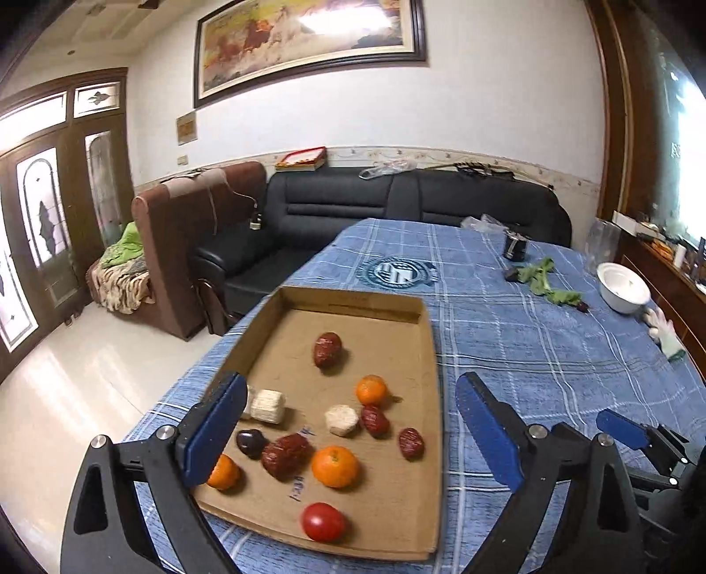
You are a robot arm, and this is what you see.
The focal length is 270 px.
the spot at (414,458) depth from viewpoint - 8 inches
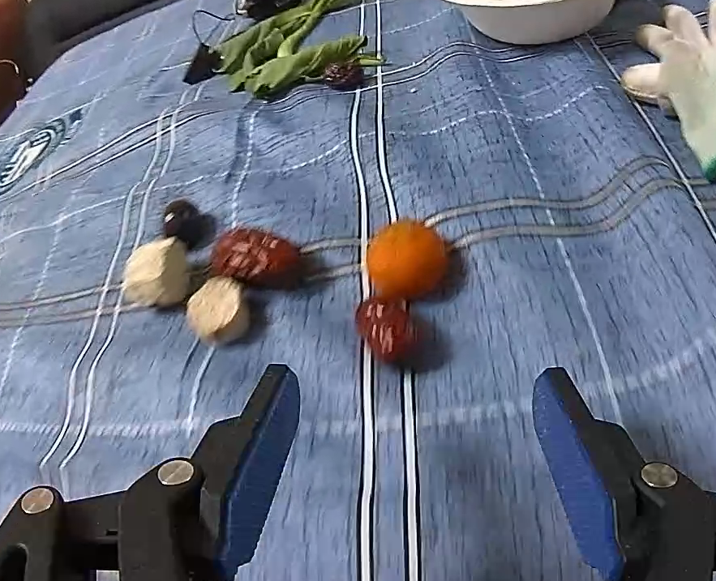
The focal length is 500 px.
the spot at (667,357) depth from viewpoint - 6 inches
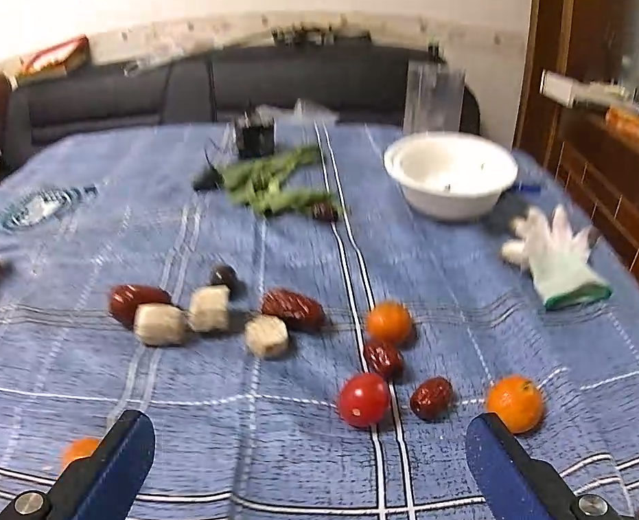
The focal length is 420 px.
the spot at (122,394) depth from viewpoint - 9 inches
